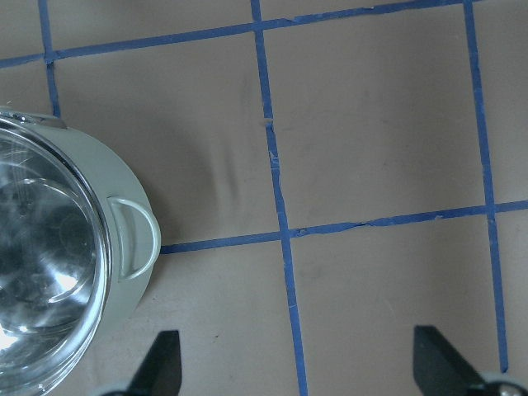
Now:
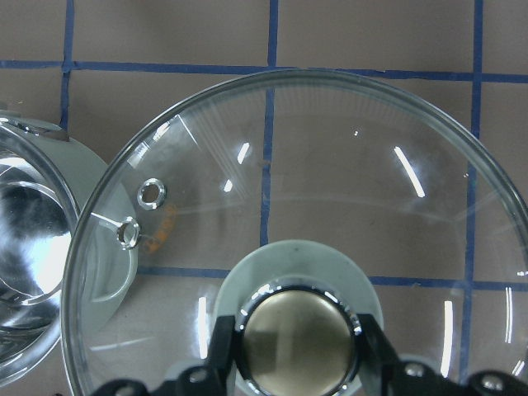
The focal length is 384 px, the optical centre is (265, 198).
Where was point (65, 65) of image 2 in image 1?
[47, 56]
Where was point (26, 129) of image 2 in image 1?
[23, 119]
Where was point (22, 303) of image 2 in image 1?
[48, 301]
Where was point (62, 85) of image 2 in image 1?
[47, 77]
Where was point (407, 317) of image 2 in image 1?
[434, 251]
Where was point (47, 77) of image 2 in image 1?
[31, 73]
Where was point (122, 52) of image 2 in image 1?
[103, 33]
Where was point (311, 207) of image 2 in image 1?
[321, 158]
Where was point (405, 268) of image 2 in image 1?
[425, 203]
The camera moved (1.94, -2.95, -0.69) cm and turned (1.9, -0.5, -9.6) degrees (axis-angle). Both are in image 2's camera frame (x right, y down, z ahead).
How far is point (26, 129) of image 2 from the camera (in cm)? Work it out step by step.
Match in image 1: (23, 119)
Lens distortion: small
With the camera's turn undone = (23, 119) rotated by (-1.9, 0.5, 9.6) degrees = (45, 94)
Disparity in y = 94 - 129 = -35 px
Pixels from centre = 94 - 198 = -104 px
Depth = (focal length · move down - pixels from centre · move ahead) / disparity = (384 · (-2.95) - (-104) · (-0.69)) / (-35) = (-1132.8 - 71.76) / (-35) = -1204.56 / (-35) = 34.4 cm
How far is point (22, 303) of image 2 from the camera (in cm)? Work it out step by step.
Match in image 1: (48, 301)
Lens distortion: small
With the camera's turn undone = (48, 301) rotated by (-1.9, 0.5, 9.6) degrees = (35, 277)
Disparity in y = 277 - 303 = -26 px
Pixels from centre = 277 - 198 = 79 px
Depth = (focal length · move down - pixels from centre · move ahead) / disparity = (384 · (-2.95) - 79 · (-0.69)) / (-26) = (-1132.8 - (-54.51)) / (-26) = -1078.29 / (-26) = 41.5 cm
